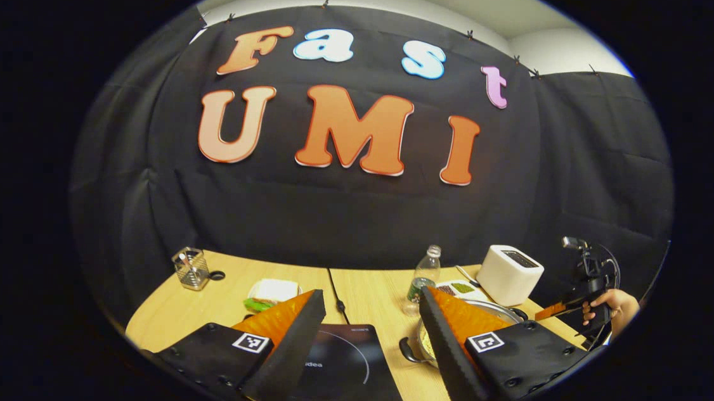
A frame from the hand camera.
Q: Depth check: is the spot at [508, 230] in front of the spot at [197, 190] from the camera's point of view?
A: no
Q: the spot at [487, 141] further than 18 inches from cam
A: yes
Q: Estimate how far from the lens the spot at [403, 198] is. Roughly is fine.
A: 25 inches
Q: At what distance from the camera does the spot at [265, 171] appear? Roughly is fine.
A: 23 inches
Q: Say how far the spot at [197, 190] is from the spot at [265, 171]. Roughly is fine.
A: 12 inches
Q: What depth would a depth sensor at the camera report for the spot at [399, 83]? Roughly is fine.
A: 22 inches
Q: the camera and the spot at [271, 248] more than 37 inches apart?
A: no
